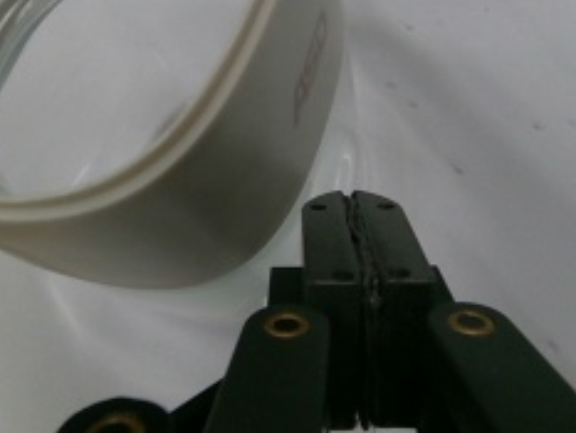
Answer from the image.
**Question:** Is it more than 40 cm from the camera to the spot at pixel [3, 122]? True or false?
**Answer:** false

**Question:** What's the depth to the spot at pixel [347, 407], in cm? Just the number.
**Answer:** 8.0

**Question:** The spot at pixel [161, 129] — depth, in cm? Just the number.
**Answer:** 18.3

